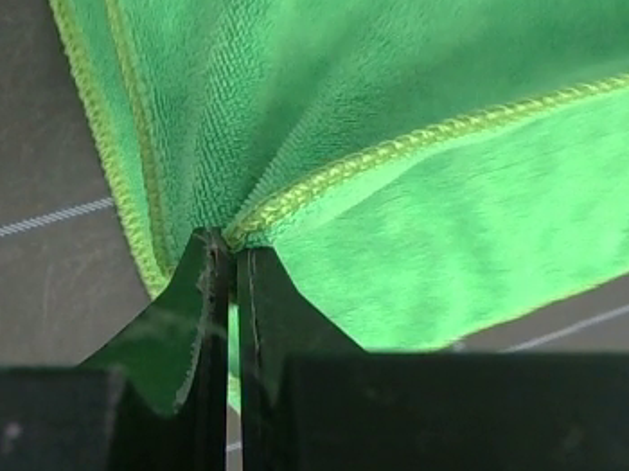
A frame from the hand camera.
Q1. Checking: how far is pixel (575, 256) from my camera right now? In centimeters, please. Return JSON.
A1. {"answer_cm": 28.4}

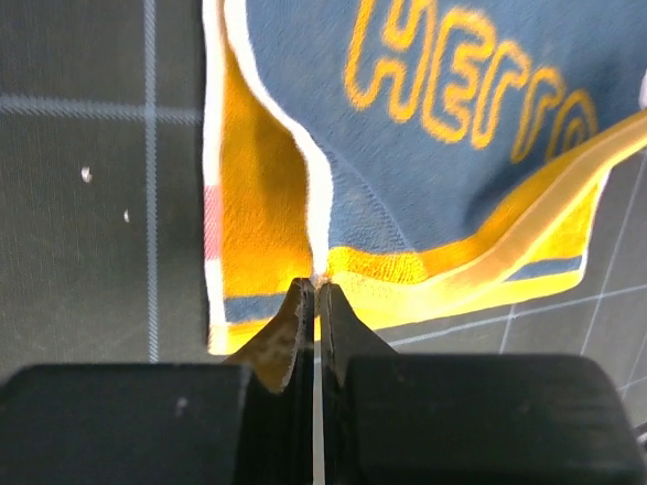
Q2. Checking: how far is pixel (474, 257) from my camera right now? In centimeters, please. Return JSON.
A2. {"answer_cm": 21.3}

